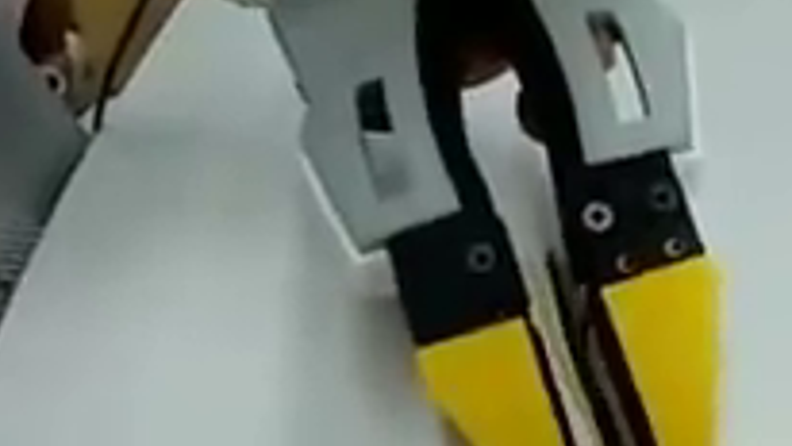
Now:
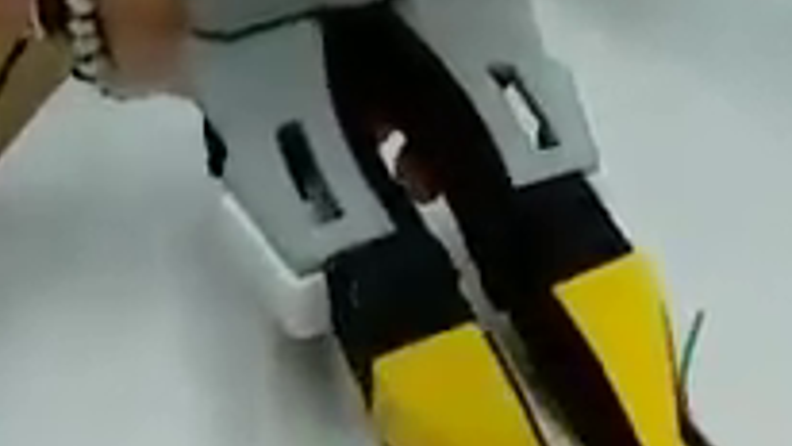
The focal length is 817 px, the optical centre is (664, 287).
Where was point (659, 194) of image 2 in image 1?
out of view
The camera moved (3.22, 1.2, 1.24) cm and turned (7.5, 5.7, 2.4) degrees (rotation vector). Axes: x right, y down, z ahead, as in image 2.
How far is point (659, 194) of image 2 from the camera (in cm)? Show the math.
In image 1: out of view, so can't triangulate
Depth ≈ 27.1 cm
